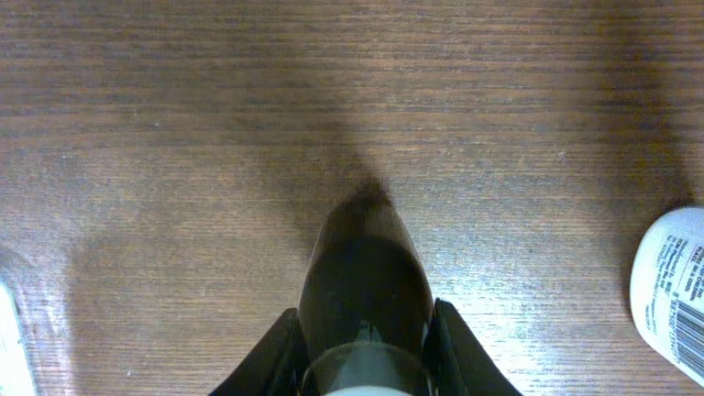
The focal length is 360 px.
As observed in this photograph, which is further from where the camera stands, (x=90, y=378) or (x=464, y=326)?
(x=90, y=378)

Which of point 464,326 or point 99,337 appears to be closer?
point 464,326

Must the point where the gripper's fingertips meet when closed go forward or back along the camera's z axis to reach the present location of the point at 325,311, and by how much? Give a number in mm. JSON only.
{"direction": "back", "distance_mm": 24}

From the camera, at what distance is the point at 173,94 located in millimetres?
134

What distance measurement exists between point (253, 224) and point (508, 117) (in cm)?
10.9

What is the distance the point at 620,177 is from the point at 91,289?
0.224 m

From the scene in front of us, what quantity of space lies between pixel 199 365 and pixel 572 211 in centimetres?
17.4

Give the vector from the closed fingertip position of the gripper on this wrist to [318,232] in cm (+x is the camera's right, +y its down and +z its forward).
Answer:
(-1.2, -2.0, 5.1)

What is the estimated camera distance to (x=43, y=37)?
130 mm

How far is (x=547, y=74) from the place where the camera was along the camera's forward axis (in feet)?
0.434

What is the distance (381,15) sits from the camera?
12.8 centimetres

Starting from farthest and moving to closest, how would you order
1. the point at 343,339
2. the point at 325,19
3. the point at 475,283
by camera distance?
the point at 475,283, the point at 325,19, the point at 343,339

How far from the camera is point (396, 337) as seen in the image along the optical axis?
0.211ft

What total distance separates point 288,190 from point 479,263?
0.084 m

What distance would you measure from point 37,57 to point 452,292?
0.609 feet

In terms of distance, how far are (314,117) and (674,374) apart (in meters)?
0.197

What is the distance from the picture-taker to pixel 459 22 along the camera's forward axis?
5.05 inches

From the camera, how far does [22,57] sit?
0.132m

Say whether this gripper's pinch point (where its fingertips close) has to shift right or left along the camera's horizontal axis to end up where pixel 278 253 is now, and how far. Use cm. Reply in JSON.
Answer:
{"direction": "left", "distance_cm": 2.9}

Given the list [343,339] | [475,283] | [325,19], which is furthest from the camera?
[475,283]

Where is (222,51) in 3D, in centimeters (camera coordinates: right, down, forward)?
(-4.7, -5.4, 13.1)

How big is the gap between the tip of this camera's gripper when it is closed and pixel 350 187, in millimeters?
61

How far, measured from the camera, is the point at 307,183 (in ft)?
0.464

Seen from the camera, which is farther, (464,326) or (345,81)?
(345,81)

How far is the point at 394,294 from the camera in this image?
0.242ft

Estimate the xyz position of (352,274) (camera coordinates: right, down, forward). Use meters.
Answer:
(0.001, 0.017, 0.078)

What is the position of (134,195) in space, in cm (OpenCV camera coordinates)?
(-8.6, -0.1, 14.3)
